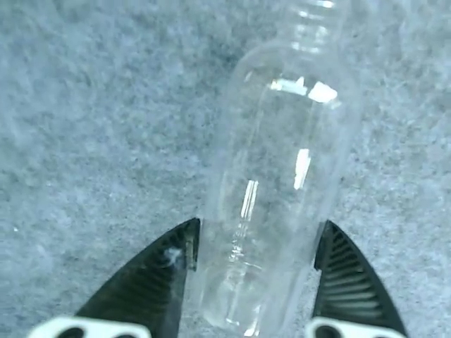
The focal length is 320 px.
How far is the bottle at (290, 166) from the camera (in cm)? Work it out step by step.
Real size ≈ 5.1 cm
Edge pixels: (215, 153), (340, 176)
Apparent size = √((340 - 215)² + (176 - 153)²) = 127 px
Depth = focal length × real size / apparent size = 320 × 5.1 / 127 = 12.9 cm
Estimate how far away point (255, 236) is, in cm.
13.1
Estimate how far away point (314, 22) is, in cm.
10.8
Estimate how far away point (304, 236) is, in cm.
13.4
